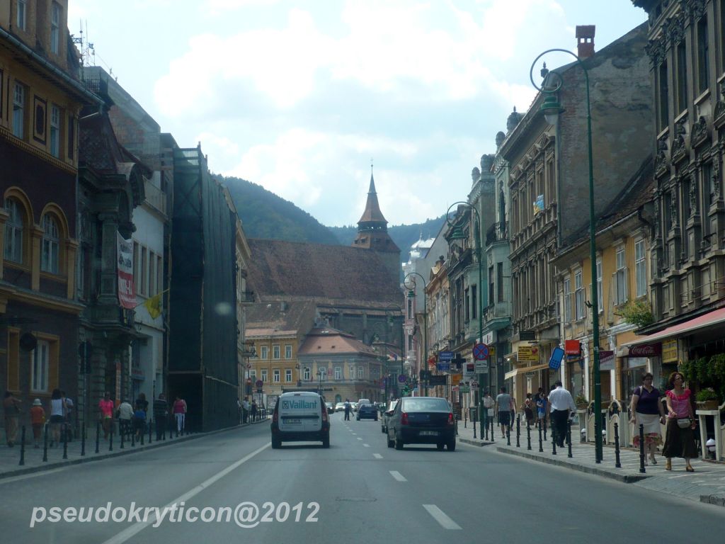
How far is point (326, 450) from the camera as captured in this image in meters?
29.9

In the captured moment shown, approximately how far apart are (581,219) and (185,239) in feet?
70.7

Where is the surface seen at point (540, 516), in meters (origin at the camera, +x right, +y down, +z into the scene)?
(2.11, 2.89, 12.93)

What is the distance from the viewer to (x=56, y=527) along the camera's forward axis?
11.6 metres

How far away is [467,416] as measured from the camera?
71.4 m

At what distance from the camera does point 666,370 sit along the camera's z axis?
2834 cm

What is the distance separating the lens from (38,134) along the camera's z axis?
114 feet

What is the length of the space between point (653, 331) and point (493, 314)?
98.9ft

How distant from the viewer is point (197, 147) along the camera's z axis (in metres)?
57.6

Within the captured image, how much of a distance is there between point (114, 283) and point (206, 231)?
49.2 feet

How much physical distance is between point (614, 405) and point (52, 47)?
2181 cm

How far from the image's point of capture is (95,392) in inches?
1633

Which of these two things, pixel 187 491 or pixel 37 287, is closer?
pixel 187 491

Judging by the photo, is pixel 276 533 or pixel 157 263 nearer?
pixel 276 533

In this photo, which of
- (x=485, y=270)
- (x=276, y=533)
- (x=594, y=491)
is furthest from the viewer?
(x=485, y=270)

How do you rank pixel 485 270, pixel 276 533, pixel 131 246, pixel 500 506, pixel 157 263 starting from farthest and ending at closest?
1. pixel 485 270
2. pixel 157 263
3. pixel 131 246
4. pixel 500 506
5. pixel 276 533

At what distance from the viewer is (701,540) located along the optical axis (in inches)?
432

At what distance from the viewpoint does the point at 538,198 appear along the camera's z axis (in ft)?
155

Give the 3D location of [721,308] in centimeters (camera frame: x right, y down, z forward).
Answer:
(750, 76, 2278)

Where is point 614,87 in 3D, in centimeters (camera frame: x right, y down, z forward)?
(1018, -744, 4394)

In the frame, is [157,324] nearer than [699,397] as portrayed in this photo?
No

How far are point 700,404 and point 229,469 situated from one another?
10.1 m

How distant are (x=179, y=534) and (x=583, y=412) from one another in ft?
78.9
